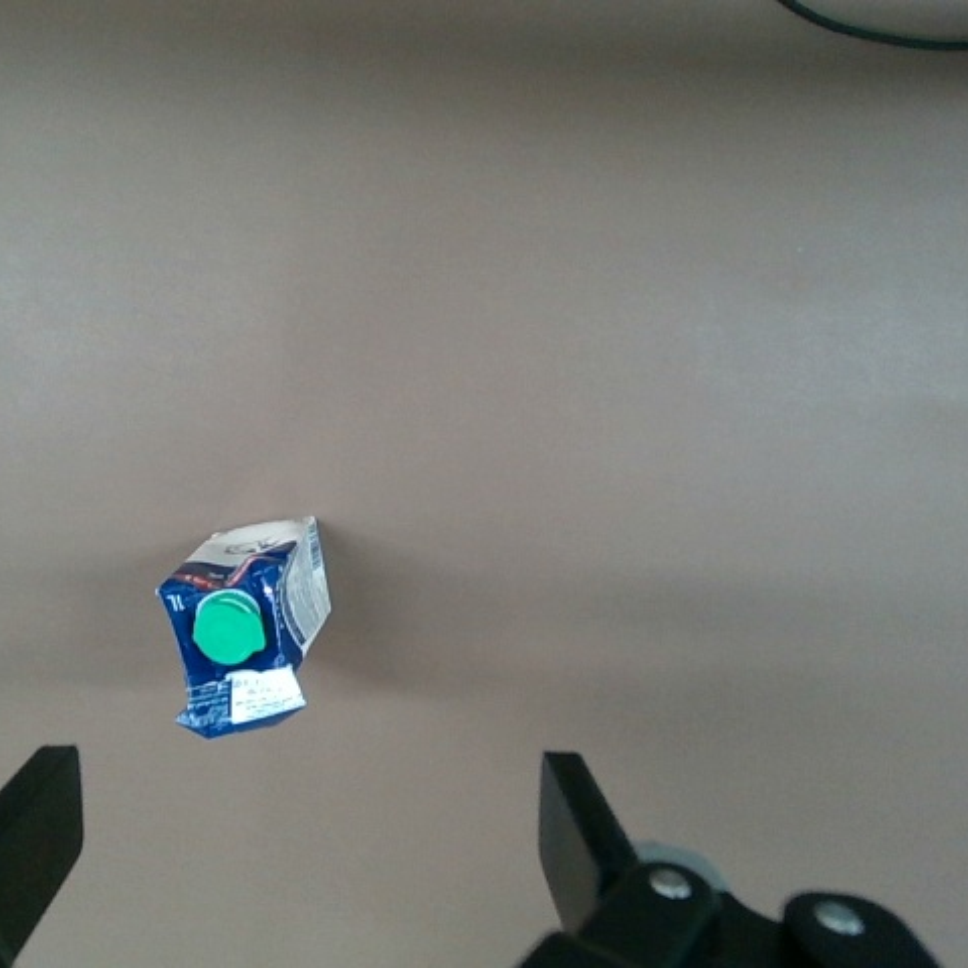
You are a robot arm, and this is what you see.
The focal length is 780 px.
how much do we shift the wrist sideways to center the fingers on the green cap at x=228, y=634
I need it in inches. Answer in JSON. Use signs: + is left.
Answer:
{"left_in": 2.0}
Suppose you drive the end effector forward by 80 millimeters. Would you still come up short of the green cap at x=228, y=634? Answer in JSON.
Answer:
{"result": true}
